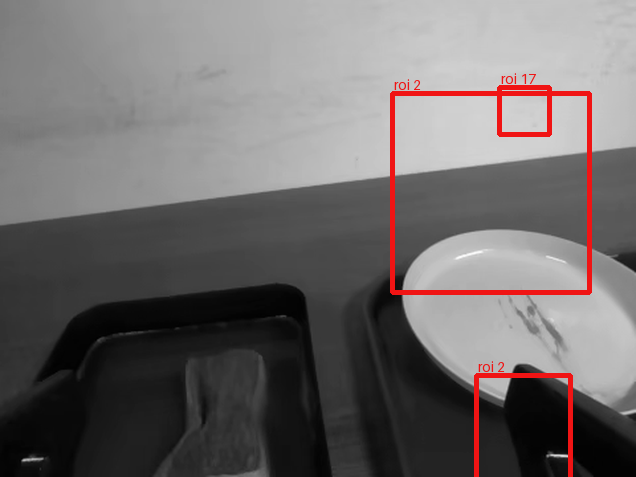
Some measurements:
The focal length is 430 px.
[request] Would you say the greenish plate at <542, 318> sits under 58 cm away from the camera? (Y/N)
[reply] Y.
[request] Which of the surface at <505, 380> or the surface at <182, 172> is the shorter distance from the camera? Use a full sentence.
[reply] Of the surface at <505, 380> and the surface at <182, 172>, the camera is closer to the surface at <505, 380>.
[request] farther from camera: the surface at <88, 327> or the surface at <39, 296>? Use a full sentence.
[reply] Depth comparison of the surface at <88, 327> and the surface at <39, 296>: the farther is the surface at <39, 296>.
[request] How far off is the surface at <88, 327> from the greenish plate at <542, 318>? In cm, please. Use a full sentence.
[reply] distance from the greenish plate at <542, 318> to the surface at <88, 327> is roughly 36.5 cm
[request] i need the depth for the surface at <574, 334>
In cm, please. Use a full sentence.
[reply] The surface at <574, 334> lies at roughly 32.7 cm from the camera.
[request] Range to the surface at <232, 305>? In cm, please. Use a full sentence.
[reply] In this image, the depth of the surface at <232, 305> is roughly 36.3 cm.
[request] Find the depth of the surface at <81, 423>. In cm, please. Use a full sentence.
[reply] The z-distance from the camera to the surface at <81, 423> is 9.3 cm.
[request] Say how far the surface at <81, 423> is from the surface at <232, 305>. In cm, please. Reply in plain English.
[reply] Straight-line distance, the surface at <81, 423> to the surface at <232, 305>: 27.1 cm.
